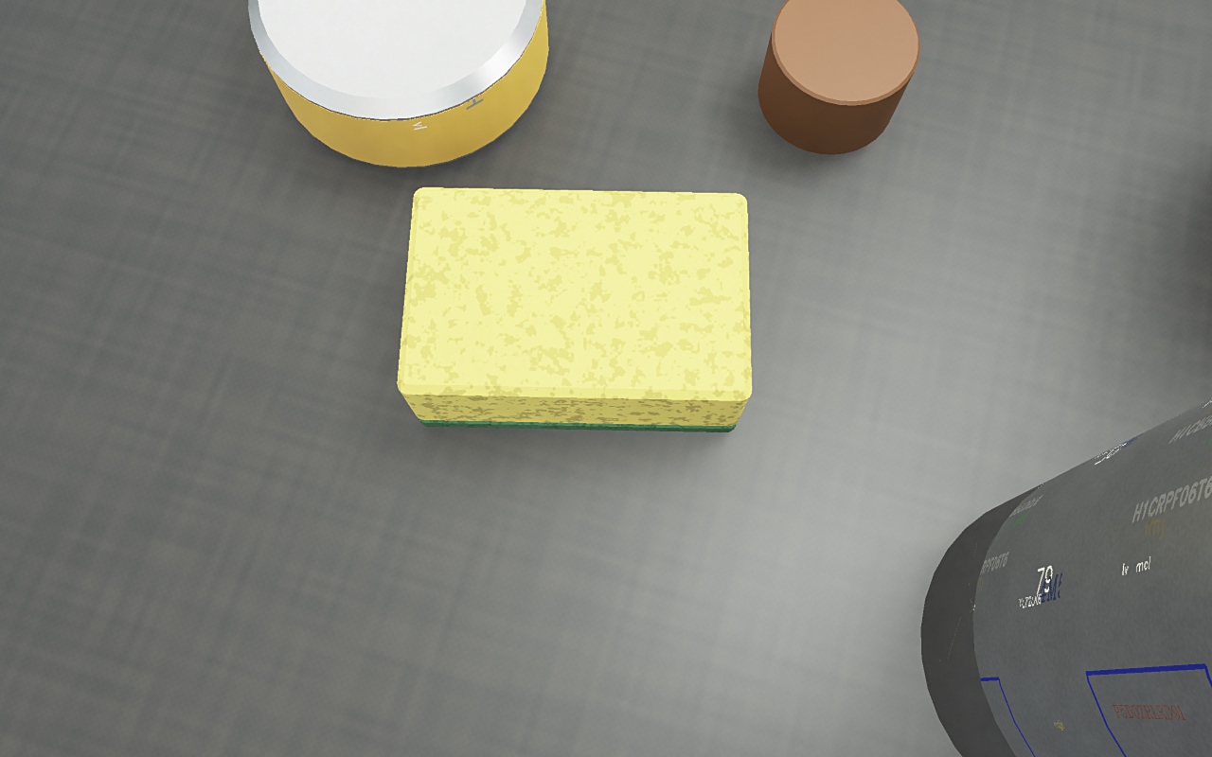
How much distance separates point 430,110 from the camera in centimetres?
27.9

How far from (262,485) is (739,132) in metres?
0.176

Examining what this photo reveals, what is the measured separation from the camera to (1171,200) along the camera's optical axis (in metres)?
0.306

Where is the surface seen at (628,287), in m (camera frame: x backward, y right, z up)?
(-0.260, 0.006, 0.023)

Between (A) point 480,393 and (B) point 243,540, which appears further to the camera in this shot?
(B) point 243,540

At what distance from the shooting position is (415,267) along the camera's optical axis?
26.2 centimetres

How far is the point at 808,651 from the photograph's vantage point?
266 millimetres

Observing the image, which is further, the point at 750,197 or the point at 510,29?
the point at 750,197

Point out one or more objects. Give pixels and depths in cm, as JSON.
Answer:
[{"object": "cylinder", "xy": [836, 71], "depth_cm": 28.7}]

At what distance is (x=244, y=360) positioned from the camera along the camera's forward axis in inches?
11.43

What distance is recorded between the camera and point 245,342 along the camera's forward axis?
0.292 meters

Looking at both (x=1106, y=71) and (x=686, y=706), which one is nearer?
(x=686, y=706)

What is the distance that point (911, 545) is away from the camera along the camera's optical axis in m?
0.274

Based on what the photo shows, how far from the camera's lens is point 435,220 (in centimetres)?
26.6

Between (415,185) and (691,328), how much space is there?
0.344 feet

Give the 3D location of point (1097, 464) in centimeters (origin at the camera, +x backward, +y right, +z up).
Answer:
(-20.2, 9.8, -1.7)

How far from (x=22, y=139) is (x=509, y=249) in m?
0.167

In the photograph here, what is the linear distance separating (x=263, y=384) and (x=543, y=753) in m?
0.128
